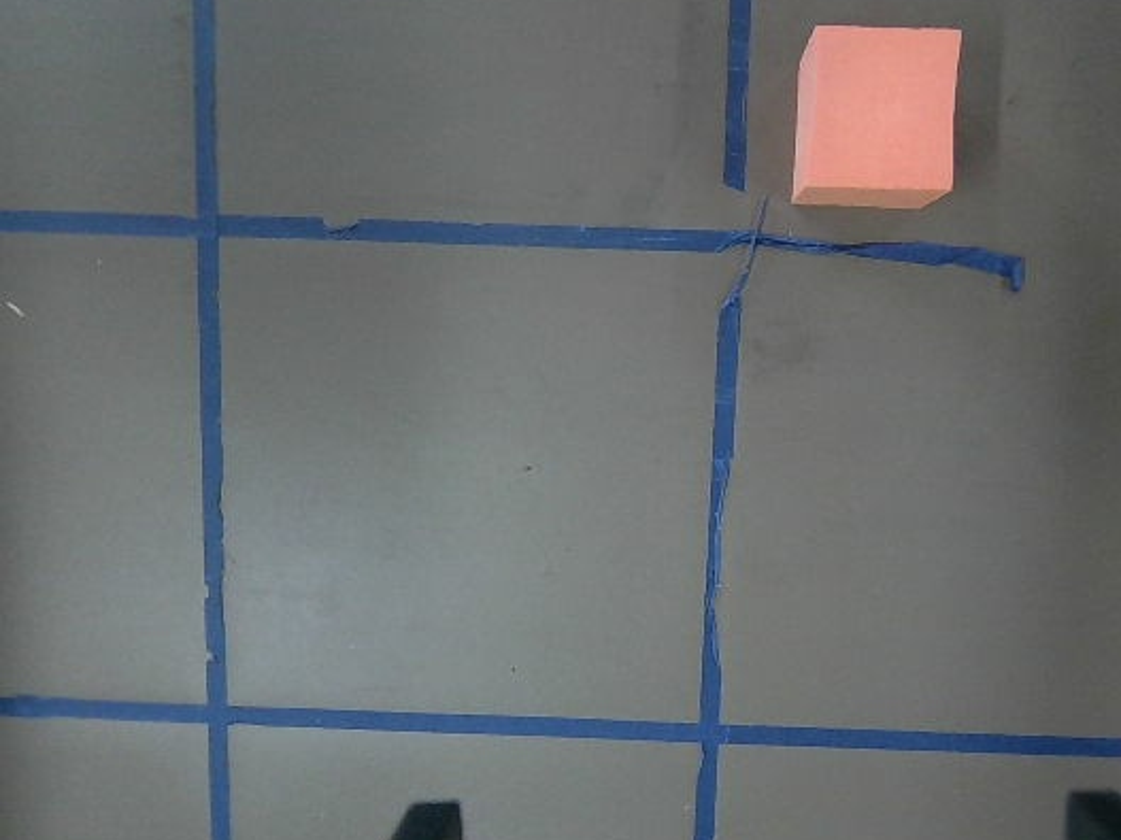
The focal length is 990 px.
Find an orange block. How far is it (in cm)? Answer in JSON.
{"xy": [877, 88], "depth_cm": 38.9}
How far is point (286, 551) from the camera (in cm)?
47.9
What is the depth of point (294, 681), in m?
0.488
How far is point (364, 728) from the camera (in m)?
0.491
